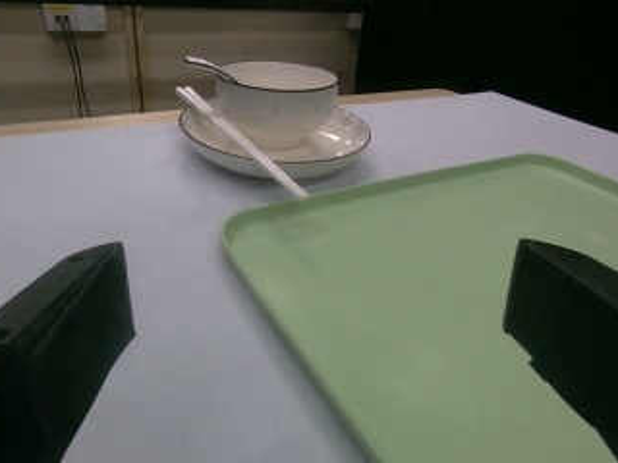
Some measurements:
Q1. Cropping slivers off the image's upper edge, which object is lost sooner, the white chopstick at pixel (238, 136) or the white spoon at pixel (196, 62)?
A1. the white spoon

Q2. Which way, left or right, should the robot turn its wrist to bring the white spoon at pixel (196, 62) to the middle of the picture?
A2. left

